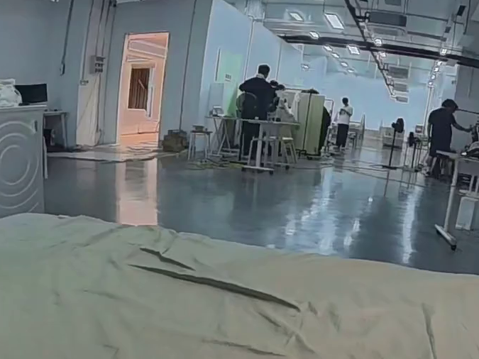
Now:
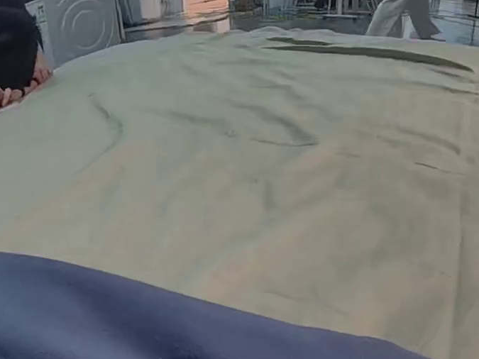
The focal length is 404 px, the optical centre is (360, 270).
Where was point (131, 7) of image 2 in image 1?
[67, 131]
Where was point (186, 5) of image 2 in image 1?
[119, 136]
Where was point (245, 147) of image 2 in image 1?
out of view
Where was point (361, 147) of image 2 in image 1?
out of view
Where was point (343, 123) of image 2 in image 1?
out of view
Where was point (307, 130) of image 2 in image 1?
out of view
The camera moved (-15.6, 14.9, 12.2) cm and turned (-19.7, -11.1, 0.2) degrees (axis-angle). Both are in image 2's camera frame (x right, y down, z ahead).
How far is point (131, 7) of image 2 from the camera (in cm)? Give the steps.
Same point in image 1: (67, 131)
Lens distortion: too large to triangulate
Depth ≈ 544.8 cm
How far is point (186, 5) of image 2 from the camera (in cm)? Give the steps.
Same point in image 1: (119, 136)
Lens distortion: too large to triangulate
Depth ≈ 590.1 cm
